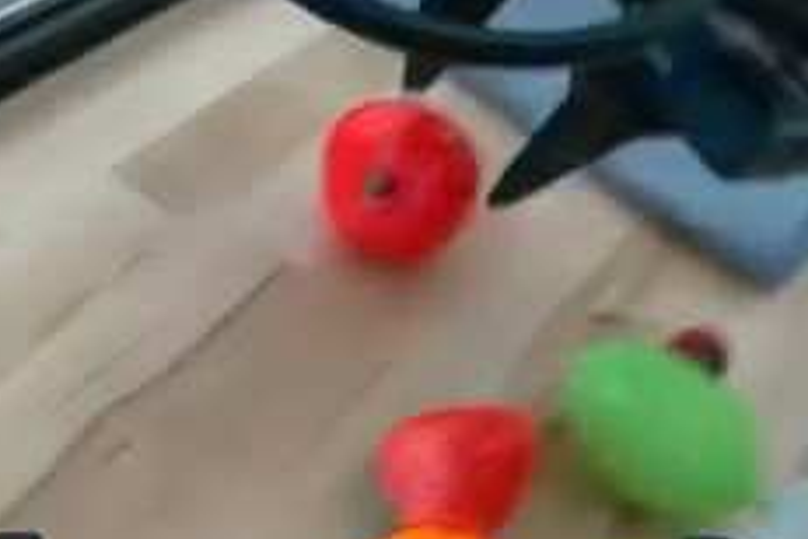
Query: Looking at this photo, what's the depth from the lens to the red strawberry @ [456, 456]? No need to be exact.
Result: 0.33 metres
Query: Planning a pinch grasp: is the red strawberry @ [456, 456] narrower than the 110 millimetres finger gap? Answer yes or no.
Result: yes
